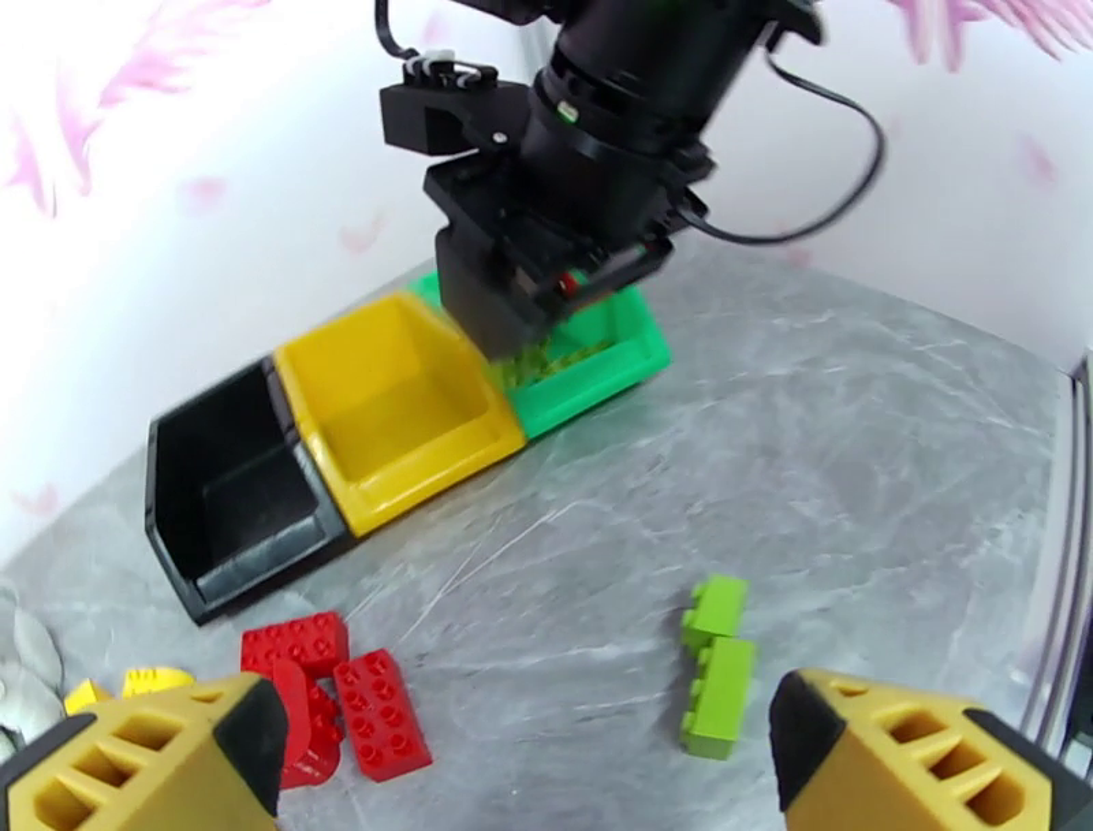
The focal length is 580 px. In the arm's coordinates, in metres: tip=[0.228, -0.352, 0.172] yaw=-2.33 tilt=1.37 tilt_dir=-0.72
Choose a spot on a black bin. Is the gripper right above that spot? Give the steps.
Black bin: pixel (260, 567)
Going straight down, the gripper lands: below the picture
Error right in the picture: about -0.188 m
Error up in the picture: about 0.146 m
Picture right, in the arm's axes = (cos(yaw), sin(yaw)) = (cos(-2.33), sin(-2.33)) = (-0.688, -0.725)
Picture up, in the arm's axes = (-sin(yaw), cos(yaw)) = (0.725, -0.688)
Move = error right * picture right + error up * picture up = -0.188 * (-0.688, -0.725) + 0.146 * (0.725, -0.688) = (0.235, 0.036) m
Goal = tip + move = (0.228, -0.352) + (0.235, 0.036) = (0.463, -0.316) m
Length of the move = sqrt(0.235^2 + 0.036^2) = 0.238 m
Lined up (within 0.02 m)? 0.238 >= 0.02, so no
